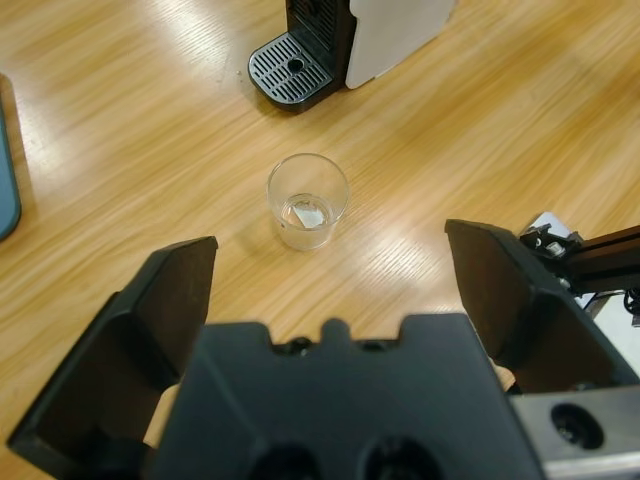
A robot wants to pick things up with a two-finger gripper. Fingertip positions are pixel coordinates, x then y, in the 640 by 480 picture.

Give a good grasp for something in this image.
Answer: [[260, 193], [353, 208]]

